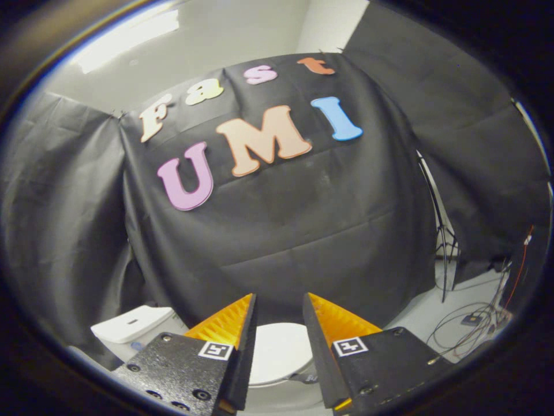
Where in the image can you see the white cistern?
[135, 326]

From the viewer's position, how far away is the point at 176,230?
702 mm

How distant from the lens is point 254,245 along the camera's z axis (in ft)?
2.160

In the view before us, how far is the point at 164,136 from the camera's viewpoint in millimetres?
780

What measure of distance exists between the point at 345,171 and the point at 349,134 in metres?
0.191

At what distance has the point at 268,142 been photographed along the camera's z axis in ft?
2.311

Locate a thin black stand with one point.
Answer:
[445, 262]

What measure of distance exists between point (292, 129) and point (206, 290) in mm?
836

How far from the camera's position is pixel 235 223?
0.686m

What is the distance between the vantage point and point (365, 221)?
2.059 ft

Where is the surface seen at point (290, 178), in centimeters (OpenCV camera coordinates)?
(5.0, -12.7, 68.6)

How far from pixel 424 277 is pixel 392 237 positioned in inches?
13.51

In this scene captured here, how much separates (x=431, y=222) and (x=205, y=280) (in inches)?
40.70

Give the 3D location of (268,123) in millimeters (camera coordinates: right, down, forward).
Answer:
(-38, -407, 712)

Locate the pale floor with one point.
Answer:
[421, 315]

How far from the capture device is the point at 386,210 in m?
0.623

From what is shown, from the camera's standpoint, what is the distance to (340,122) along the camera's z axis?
2.244 ft
